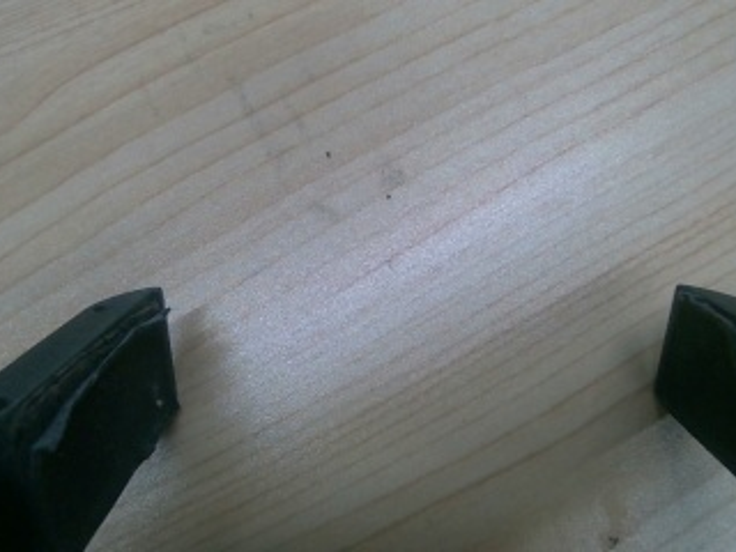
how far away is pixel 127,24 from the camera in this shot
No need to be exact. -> 12 centimetres
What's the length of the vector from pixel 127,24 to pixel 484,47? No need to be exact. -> 9 centimetres
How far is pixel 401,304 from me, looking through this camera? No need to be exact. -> 10 centimetres
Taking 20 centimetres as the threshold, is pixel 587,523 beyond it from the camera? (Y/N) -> N
